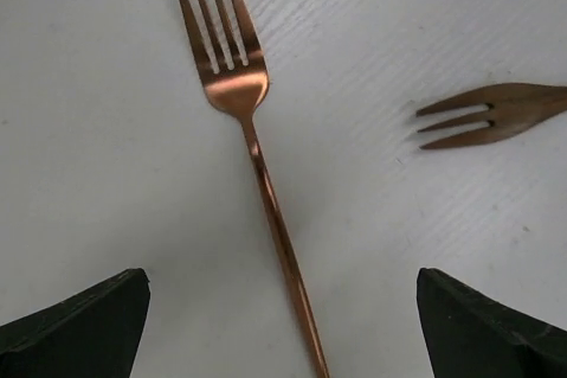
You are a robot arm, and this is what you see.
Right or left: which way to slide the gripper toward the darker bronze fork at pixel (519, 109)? With the gripper as reference, the darker bronze fork at pixel (519, 109) sits to the right.
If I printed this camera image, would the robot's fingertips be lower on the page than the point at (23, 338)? No.
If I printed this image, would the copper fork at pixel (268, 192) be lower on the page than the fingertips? No.
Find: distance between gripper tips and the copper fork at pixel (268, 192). The gap from the gripper tips to the copper fork at pixel (268, 192) is around 5.6 centimeters.
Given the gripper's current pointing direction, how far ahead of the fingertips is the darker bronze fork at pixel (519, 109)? The along-axis distance from the fingertips to the darker bronze fork at pixel (519, 109) works out to 7.9 centimeters.
